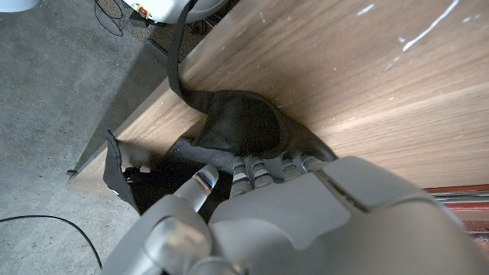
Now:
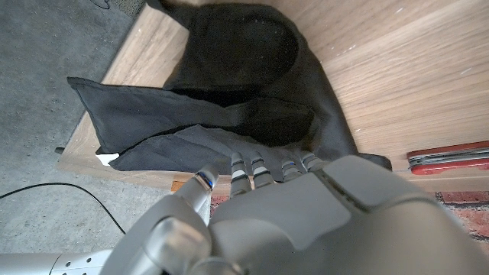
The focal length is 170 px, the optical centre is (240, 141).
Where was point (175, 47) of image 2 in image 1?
[192, 114]
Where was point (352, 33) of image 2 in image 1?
[351, 111]
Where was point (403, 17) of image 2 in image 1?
[395, 102]
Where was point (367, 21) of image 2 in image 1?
[364, 103]
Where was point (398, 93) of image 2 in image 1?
[397, 149]
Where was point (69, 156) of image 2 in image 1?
[80, 180]
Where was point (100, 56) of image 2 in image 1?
[112, 79]
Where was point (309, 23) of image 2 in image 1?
[312, 103]
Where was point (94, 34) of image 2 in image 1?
[107, 59]
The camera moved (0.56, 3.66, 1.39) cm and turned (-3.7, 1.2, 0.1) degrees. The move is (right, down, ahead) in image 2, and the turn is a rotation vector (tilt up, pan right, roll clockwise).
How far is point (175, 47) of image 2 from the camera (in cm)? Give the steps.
Same point in image 1: (192, 114)
Lens distortion: small, but non-square pixels can throw off triangulation
Depth: about 13.6 cm
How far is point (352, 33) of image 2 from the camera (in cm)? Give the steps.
Same point in image 1: (351, 111)
Lens distortion: small, but non-square pixels can throw off triangulation
Depth: about 11.4 cm
